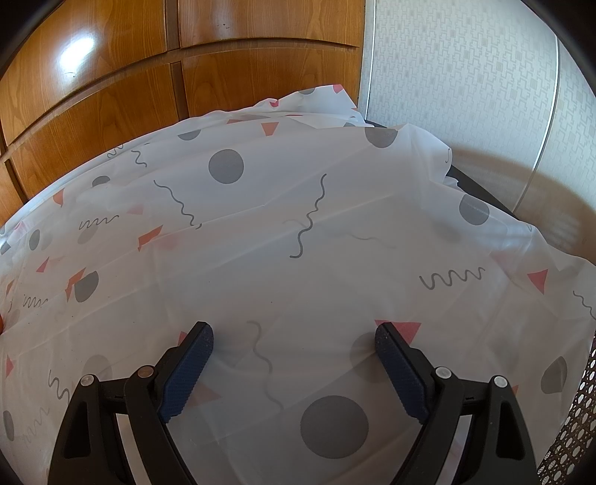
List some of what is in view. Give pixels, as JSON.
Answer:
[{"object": "wooden panels", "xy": [78, 56]}]

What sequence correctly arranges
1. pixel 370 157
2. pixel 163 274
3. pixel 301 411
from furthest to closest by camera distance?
pixel 370 157
pixel 163 274
pixel 301 411

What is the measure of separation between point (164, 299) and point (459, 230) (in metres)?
0.24

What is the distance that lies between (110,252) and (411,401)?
22.9cm

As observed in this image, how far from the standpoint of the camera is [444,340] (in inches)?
4.26

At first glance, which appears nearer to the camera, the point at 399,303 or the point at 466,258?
the point at 399,303

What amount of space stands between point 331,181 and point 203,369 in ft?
0.54

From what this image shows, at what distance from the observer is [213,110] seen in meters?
0.33

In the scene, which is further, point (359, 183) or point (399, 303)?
point (359, 183)

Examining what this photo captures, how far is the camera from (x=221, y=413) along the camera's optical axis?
0.09m

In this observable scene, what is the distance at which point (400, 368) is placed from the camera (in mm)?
78

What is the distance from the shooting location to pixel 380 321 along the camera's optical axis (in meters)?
0.12

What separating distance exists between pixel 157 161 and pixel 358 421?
306 mm

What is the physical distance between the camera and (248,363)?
0.341 feet

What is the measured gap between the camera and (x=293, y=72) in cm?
33.1

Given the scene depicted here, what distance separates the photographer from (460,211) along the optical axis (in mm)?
158

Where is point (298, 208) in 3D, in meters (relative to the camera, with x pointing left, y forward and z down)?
(-0.005, 0.179, -0.041)

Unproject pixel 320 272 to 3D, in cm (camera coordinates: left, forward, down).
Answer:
(-1.7, 14.1, 0.8)
